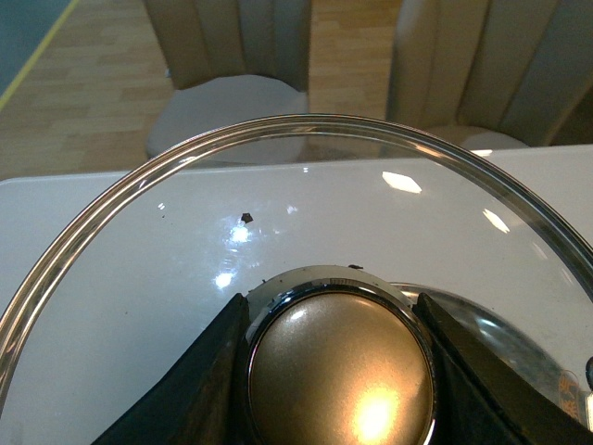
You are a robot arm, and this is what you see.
depth reading for the spot at (265, 365) = 0.077 m.
depth margin the spot at (31, 311) over the spot at (250, 313) = 0.046 m.
camera-to-spot at (44, 230) distance = 0.509 m.
sensor-to-spot at (448, 121) distance = 1.028 m.
